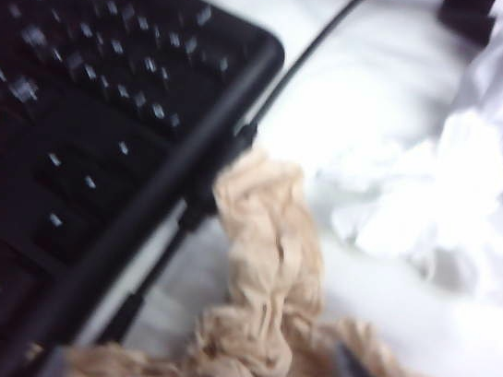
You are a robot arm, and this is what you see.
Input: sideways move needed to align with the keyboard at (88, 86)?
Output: left 5.1 centimeters
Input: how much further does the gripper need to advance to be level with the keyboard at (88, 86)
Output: 10.0 centimeters
